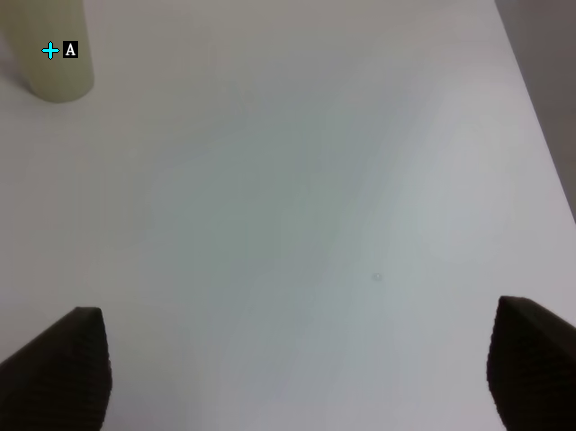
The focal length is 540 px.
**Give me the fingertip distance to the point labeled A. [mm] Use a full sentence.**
Right now, the point labeled A is 383 mm from the gripper tips.

